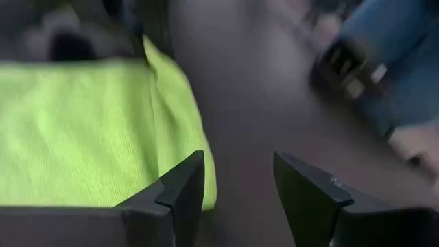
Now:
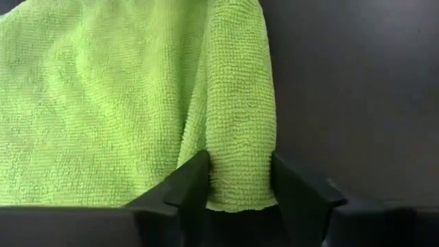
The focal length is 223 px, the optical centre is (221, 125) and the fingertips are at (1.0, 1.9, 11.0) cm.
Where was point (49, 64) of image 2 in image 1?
[9, 124]
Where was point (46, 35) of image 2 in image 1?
[4, 102]
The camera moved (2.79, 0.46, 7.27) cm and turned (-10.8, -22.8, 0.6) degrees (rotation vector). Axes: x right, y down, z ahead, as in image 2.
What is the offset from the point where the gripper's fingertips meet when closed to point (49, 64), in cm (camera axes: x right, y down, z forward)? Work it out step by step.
In image 1: (9, 124)
Lens distortion: small
Corrected for the turn = (9, 124) rotated by (10.8, 22.8, -0.6) degrees = (135, 87)
Disparity in x = 135 - 49 = 86 px
Pixels from centre = 135 - 221 = -86 px
Depth = (focal length * move right - pixels from centre * move ahead) / disparity = (223 * 2.79 - (-86) * 7.27) / 86 = (622.17 - (-625.22)) / 86 = 1247.39 / 86 = 14.5 cm
Right of the camera ~ -11.4 cm
Down from the camera ~ -4.0 cm
Offset = (right, down, depth) - fingertips = (-11.4, -4.0, 14.5) - (1.0, 1.9, 11.0) = (-12.4, -5.9, 3.5) cm
Would closing now pinch that exact spot? no
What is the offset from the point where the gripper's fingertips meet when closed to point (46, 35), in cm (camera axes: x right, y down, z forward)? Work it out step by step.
In image 1: (4, 102)
Lens distortion: small
Corrected for the turn = (4, 102) rotated by (10.8, 22.8, -0.6) degrees = (129, 70)
Disparity in x = 129 - 46 = 83 px
Pixels from centre = 129 - 221 = -92 px
Depth = (focal length * move right - pixels from centre * move ahead) / disparity = (223 * 2.79 - (-92) * 7.27) / 83 = (622.17 - (-668.84)) / 83 = 1291.01 / 83 = 15.6 cm
Right of the camera ~ -12.5 cm
Down from the camera ~ -6.4 cm
Offset = (right, down, depth) - fingertips = (-12.5, -6.4, 15.6) - (1.0, 1.9, 11.0) = (-13.5, -8.3, 4.6) cm
Would closing now pinch that exact spot? no
